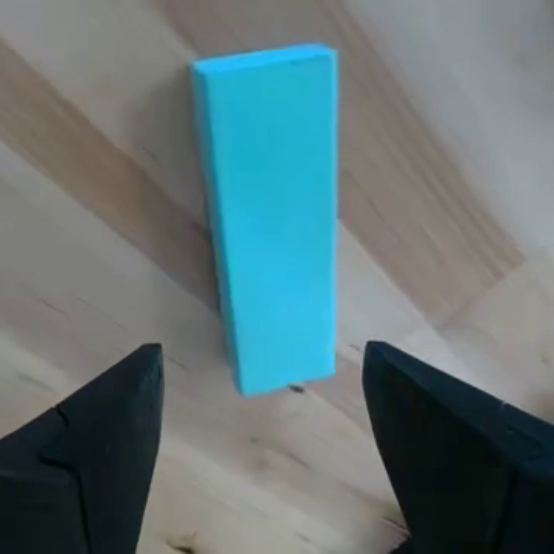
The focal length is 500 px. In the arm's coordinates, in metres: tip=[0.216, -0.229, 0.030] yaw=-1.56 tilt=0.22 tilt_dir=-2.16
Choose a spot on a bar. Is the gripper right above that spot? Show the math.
Bar: pixel (266, 213)
Where the gripper would land: (247, 307)
Gap right in the image ≈ 0.003 m
Gap up in the image ≈ 0.026 m
Image right, in the arm's axes = (cos(yaw), sin(yaw)) = (cos(-1.56), sin(-1.56)) = (0.011, -1.000)
Image up, in the arm's axes = (-sin(yaw), cos(yaw)) = (1.000, 0.011)
Move = gap right × image right + gap up × image up = 0.003 × (0.011, -1.000) + 0.026 × (1.000, 0.011) = (0.026, -0.003) m
New position = tip + move = (0.216, -0.229) + (0.026, -0.003) = (0.242, -0.232) m
Distance to move = √(0.026² + (-0.003)²) = 0.026 m
Lined up (within 0.02 m)? 0.026 ≥ 0.02, so no
